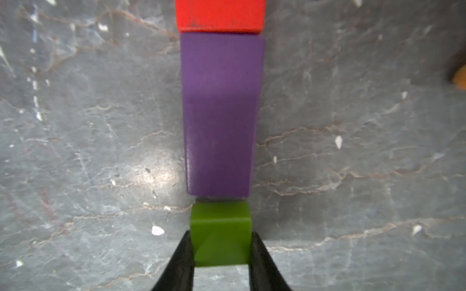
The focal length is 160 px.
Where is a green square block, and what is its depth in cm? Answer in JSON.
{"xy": [220, 220], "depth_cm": 8.1}
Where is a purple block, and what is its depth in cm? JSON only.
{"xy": [228, 101], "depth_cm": 6.1}
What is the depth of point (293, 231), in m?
0.100
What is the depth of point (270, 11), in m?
0.066
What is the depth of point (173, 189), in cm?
9.1
